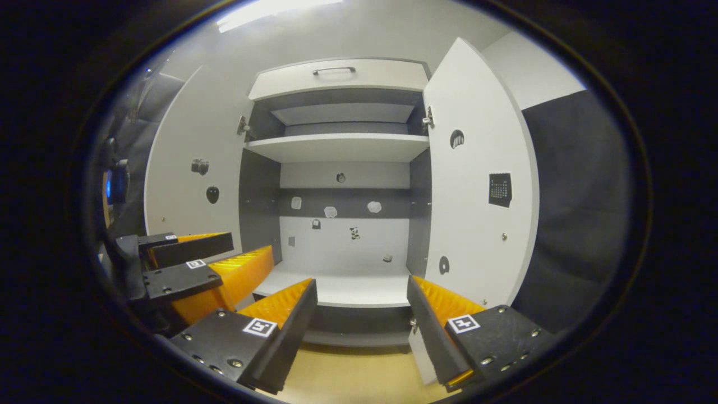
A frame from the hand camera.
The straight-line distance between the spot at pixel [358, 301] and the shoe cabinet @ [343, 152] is 50 cm.
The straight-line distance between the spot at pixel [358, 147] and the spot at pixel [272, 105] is 31 cm.
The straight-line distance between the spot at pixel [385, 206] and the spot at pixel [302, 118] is 49 cm.
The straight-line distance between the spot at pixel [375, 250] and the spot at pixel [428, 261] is 31 cm.
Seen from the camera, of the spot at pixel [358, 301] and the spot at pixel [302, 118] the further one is the spot at pixel [302, 118].
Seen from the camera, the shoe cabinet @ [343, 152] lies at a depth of 51 cm.
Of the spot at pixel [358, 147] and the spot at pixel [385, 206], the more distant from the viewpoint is the spot at pixel [385, 206].
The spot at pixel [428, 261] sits 38 cm from the camera.
